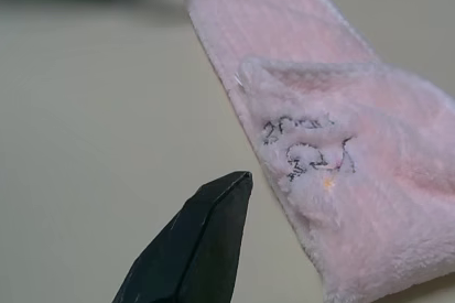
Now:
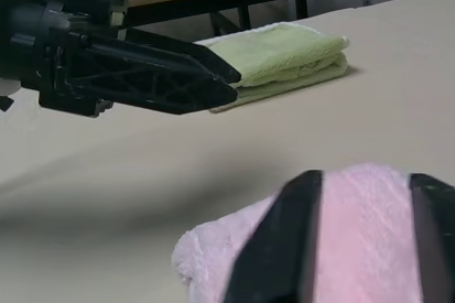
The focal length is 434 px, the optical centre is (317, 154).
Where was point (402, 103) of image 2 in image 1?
[451, 9]
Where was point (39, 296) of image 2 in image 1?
[94, 80]
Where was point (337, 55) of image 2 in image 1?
out of view
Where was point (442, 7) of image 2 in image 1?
out of view
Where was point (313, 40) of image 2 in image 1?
out of view
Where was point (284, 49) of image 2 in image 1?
out of view
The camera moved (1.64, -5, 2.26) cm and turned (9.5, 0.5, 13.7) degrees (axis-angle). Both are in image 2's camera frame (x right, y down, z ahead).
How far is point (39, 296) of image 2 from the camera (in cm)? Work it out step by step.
Same point in image 1: (94, 80)
Lens distortion: too large to triangulate
Depth ≈ 24.9 cm
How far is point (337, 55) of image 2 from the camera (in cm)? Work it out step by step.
Same point in image 1: out of view, so can't triangulate
Depth ≈ 50.0 cm
